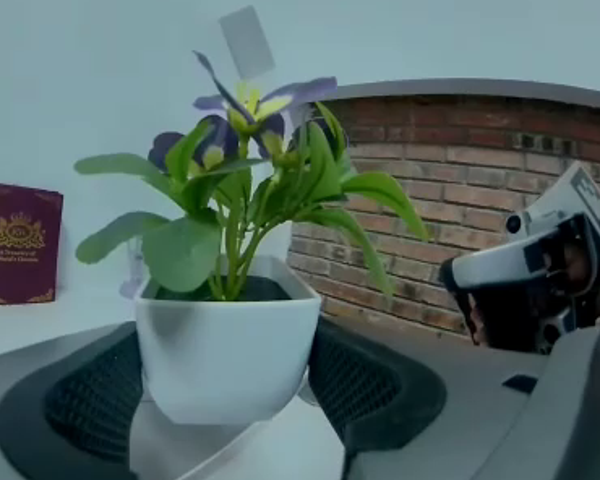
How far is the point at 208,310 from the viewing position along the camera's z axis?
0.07 meters

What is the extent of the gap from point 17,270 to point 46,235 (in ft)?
0.27

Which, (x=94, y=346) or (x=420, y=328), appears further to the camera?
(x=420, y=328)

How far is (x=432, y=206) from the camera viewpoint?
719 millimetres

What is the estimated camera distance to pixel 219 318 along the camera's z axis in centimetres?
7.1

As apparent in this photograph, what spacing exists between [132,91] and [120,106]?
0.05 m

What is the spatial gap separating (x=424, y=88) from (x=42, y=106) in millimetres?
933

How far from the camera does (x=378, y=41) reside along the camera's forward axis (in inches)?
23.51

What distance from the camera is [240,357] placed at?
0.08 meters

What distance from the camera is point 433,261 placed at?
72.0 cm

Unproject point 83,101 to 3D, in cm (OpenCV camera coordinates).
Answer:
(-42.3, -28.0, 31.3)

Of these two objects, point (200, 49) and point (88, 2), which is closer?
point (88, 2)

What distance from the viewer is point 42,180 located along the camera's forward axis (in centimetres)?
28.5

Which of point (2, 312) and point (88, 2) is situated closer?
point (2, 312)

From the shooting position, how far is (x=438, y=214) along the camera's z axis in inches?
28.05

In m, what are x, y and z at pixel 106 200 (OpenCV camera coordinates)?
(-0.420, -0.079, 0.419)

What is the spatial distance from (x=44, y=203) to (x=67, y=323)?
21.8 cm

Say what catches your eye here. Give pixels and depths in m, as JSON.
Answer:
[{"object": "pot", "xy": [226, 349], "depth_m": 0.075}]
